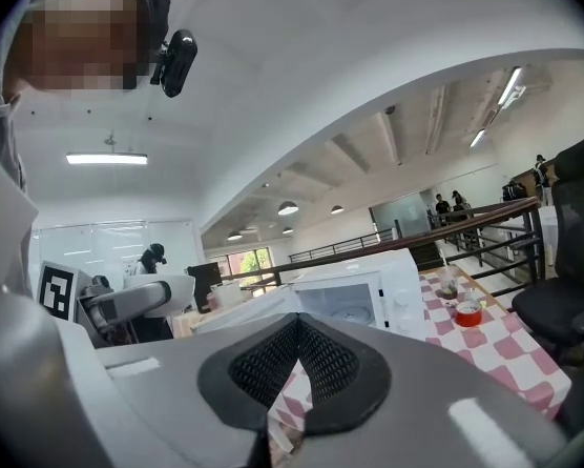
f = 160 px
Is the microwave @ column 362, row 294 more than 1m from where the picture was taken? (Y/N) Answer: N
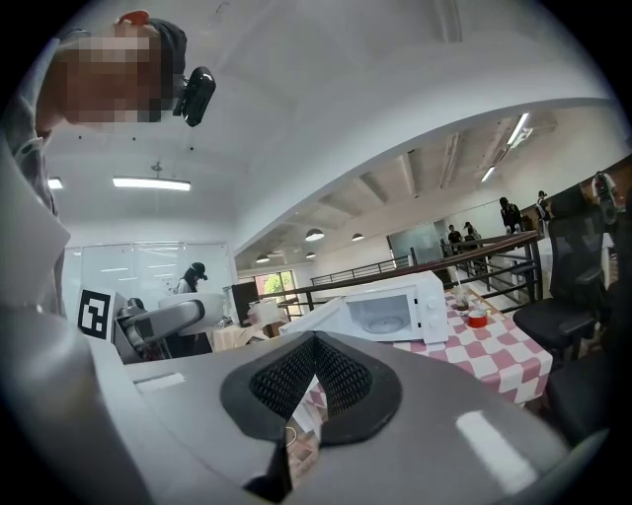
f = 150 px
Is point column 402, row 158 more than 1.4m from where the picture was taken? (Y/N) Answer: Y
